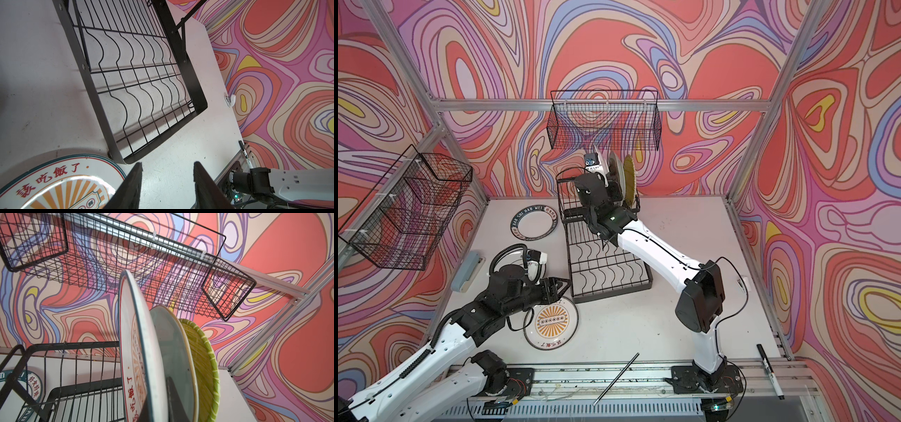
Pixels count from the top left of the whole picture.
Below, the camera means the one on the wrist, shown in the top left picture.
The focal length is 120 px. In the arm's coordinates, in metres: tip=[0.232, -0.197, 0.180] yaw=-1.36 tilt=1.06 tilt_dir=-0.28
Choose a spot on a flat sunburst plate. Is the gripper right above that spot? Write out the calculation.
Flat sunburst plate: pixel (54, 180)
Where the gripper would land: (118, 164)
Error right in the picture ≈ -0.066 m
Error up in the picture ≈ -0.018 m
Picture right, in the arm's axes = (cos(yaw), sin(yaw)) = (cos(-1.36), sin(-1.36)) = (0.209, -0.978)
Picture up, in the arm's axes = (-sin(yaw), cos(yaw)) = (0.978, 0.209)
Move = error right × picture right + error up × picture up = -0.066 × (0.209, -0.978) + (-0.018) × (0.978, 0.209) = (-0.031, 0.061) m
New position = tip + move = (0.232, -0.197) + (-0.031, 0.061) = (0.201, -0.136) m
Length of the move = √((-0.031)² + 0.061²) = 0.068 m
Lined up (within 0.02 m)? 0.068 ≥ 0.02, so no
